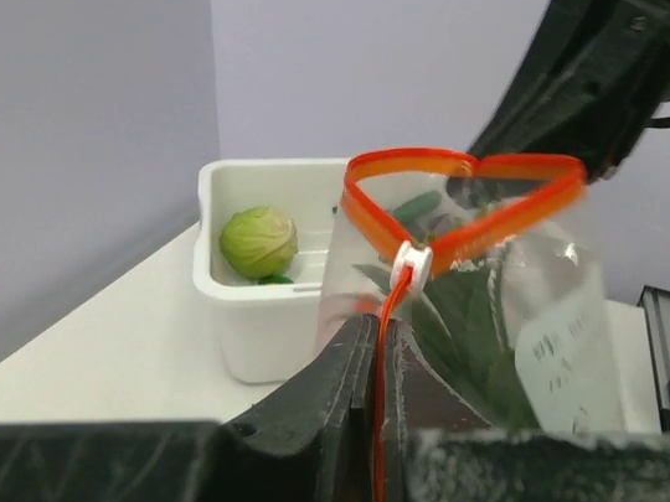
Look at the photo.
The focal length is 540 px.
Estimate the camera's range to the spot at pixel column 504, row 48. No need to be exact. I'd estimate 0.73 meters.
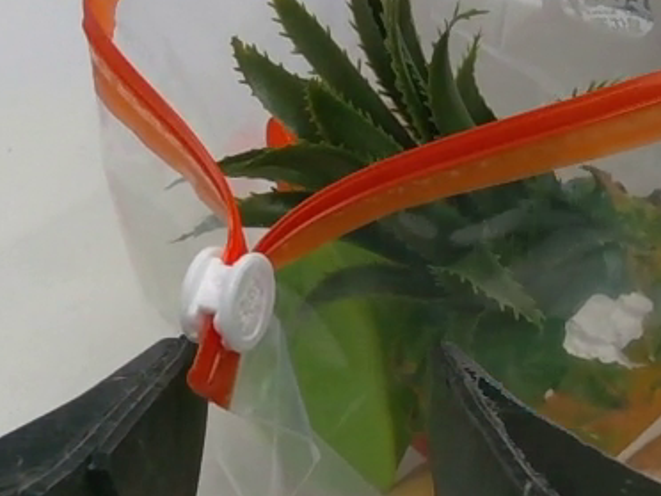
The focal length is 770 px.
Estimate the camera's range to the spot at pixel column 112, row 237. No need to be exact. I'd estimate 0.38 meters.
